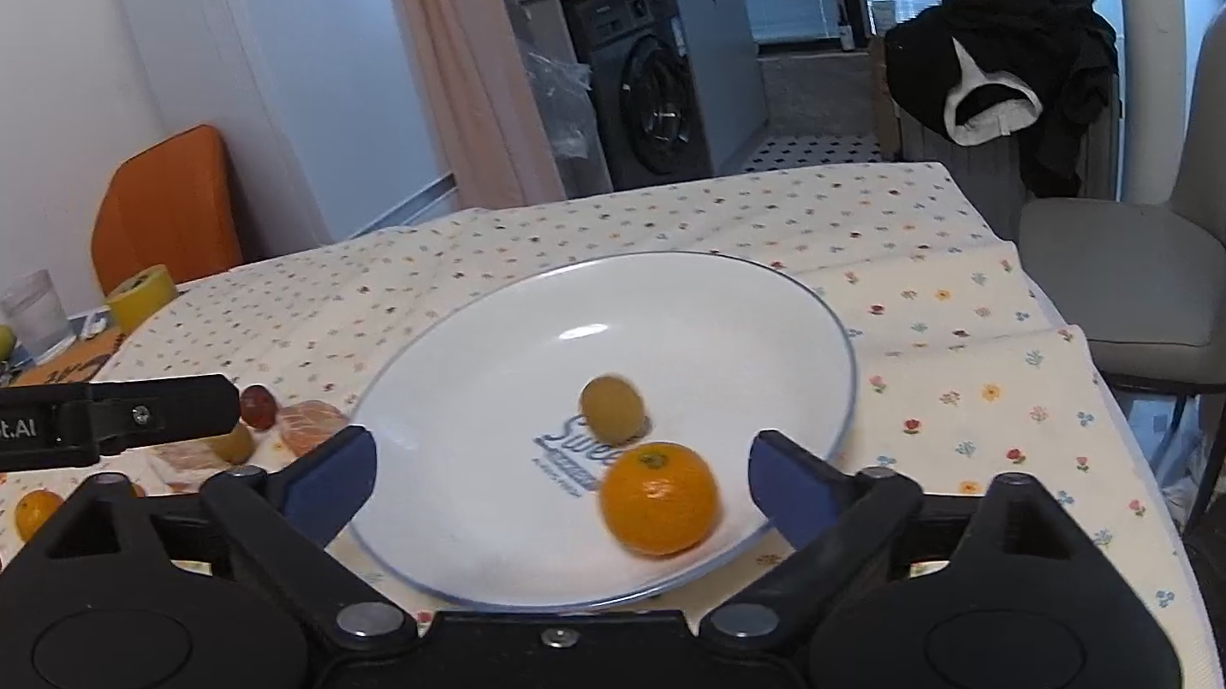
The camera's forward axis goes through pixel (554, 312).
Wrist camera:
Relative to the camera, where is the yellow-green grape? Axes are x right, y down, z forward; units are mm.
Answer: [21, 50, 255]
